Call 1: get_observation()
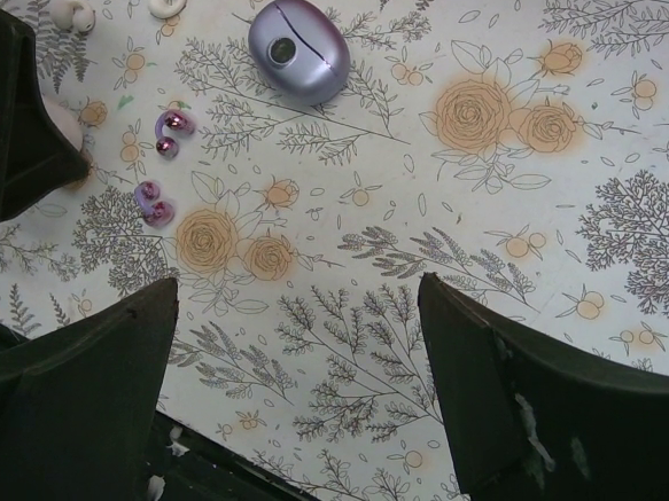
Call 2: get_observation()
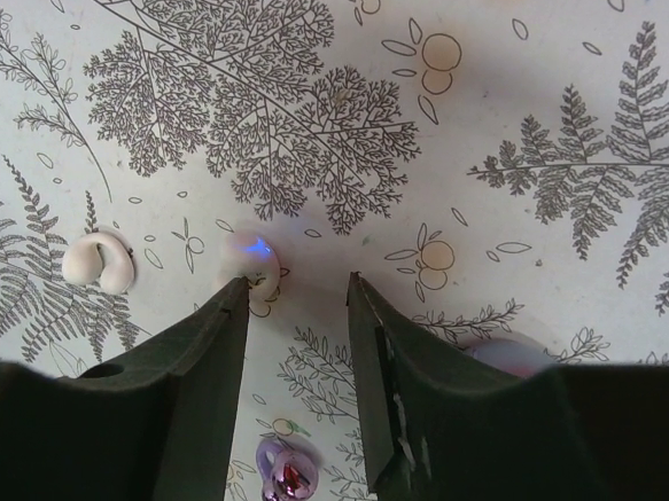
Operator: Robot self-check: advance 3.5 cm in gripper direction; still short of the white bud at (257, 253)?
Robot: No.
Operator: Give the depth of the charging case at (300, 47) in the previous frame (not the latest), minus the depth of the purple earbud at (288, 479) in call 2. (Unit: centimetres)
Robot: 7.5 cm.
